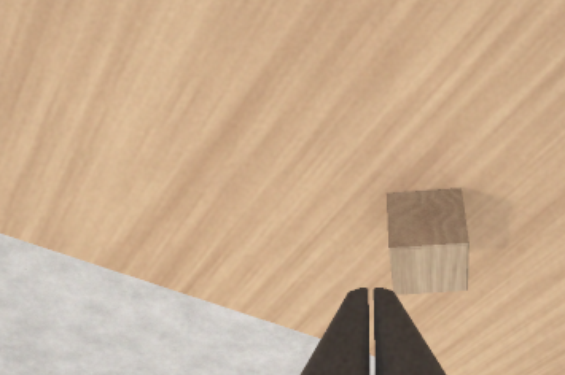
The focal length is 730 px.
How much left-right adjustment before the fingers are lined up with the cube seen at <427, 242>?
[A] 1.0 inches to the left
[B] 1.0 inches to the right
B

